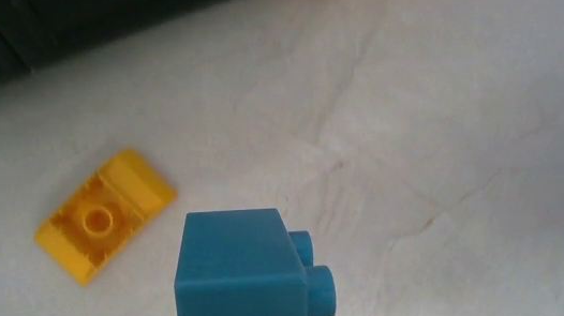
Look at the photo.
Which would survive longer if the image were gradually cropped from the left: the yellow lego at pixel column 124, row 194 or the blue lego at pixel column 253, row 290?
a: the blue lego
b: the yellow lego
a
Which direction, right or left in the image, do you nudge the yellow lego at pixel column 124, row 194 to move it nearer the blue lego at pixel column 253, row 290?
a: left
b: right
b
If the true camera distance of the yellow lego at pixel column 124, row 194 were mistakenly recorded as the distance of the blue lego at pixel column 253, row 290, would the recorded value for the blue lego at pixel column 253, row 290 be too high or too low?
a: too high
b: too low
a
